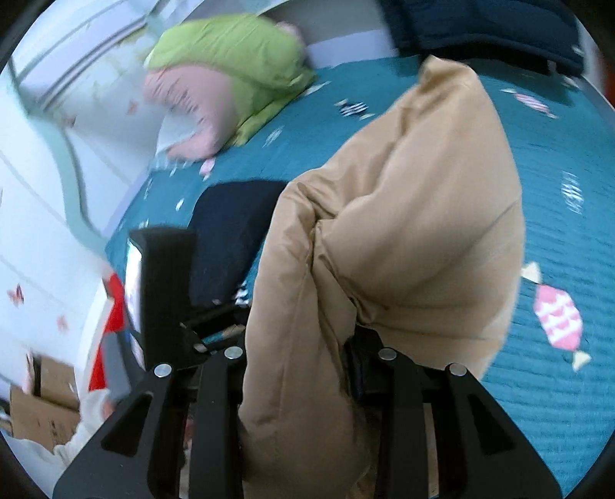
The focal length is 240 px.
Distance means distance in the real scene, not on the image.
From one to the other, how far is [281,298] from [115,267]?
116.8 cm

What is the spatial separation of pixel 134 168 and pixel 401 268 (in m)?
1.423

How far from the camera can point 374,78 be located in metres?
0.671

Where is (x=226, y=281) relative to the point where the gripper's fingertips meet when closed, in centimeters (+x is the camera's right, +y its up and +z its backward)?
(-14.5, -1.8, -27.6)

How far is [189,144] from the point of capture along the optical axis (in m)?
0.785

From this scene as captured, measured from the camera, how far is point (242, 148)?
2.520ft

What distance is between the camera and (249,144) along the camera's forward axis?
2.499 ft

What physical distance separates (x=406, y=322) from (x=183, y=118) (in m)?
0.991

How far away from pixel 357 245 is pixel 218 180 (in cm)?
73.7

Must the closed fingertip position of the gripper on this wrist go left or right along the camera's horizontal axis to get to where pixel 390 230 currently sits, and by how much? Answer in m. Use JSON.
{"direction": "right", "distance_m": 0.031}

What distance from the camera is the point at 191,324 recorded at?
0.122 meters

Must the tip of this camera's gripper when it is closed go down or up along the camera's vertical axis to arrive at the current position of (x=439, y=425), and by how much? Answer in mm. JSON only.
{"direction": "down", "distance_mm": 20}

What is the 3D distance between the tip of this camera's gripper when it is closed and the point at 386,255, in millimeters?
60

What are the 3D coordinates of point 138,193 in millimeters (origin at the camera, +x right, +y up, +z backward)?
(-943, 323, -1063)

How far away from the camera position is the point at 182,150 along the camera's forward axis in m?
0.819

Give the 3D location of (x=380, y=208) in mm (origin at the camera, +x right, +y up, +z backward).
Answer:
(29, 17, -90)

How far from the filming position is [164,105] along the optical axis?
0.682 m

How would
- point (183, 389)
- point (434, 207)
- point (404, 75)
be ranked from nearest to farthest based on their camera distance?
point (183, 389)
point (434, 207)
point (404, 75)

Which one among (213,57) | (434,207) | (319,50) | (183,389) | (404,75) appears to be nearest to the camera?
(183,389)

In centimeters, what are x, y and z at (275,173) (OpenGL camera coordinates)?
(-8.1, 20.0, -59.0)

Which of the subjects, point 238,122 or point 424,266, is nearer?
point 424,266

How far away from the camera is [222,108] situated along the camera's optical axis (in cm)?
60.4

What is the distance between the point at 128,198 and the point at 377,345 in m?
1.411

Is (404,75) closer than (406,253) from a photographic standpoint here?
No

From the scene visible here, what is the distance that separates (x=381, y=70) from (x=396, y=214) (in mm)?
941

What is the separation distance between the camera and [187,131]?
758mm

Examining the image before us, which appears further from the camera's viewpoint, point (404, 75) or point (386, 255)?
point (404, 75)
